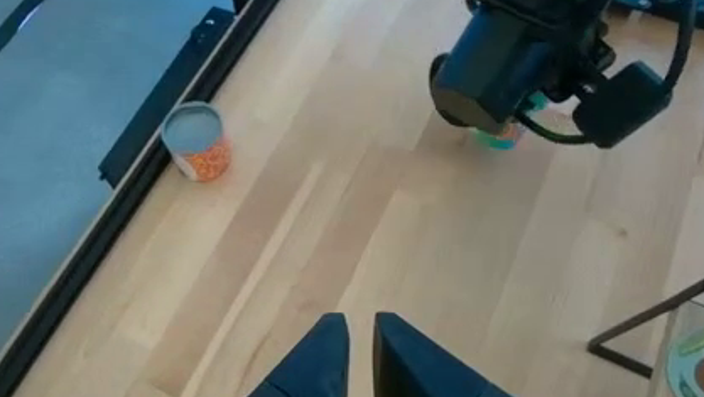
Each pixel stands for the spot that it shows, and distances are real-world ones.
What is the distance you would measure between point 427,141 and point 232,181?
0.23m

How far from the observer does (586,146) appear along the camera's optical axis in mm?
637

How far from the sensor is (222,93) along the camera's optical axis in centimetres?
65.6

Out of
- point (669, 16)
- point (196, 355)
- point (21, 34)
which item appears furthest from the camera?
point (21, 34)

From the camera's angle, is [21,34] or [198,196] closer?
[198,196]

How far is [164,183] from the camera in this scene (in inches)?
23.44

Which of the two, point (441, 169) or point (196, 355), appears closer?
point (196, 355)

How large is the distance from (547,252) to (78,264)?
1.583 ft

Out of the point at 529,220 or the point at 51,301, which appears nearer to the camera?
the point at 51,301

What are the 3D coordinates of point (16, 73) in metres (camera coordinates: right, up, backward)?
(-1.085, 0.405, -1.704)

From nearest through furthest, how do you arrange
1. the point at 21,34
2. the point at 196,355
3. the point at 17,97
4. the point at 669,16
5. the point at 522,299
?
1. the point at 196,355
2. the point at 522,299
3. the point at 669,16
4. the point at 17,97
5. the point at 21,34

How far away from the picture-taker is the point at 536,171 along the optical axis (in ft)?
2.03

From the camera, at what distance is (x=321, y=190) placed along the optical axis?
1.965 feet

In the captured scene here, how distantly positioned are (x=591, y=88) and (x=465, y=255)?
20.0cm

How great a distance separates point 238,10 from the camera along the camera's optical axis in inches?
29.20

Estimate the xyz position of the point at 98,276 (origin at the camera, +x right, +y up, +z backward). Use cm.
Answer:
(-26.3, -8.0, -54.2)

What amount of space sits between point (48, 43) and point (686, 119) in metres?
1.82

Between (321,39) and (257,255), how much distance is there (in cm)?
29.8

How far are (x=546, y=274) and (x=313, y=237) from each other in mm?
238

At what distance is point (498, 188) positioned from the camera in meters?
0.61

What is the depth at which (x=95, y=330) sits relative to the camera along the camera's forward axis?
51.5cm

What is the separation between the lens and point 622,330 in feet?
1.56

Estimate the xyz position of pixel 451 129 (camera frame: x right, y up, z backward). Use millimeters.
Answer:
(112, 77, -642)
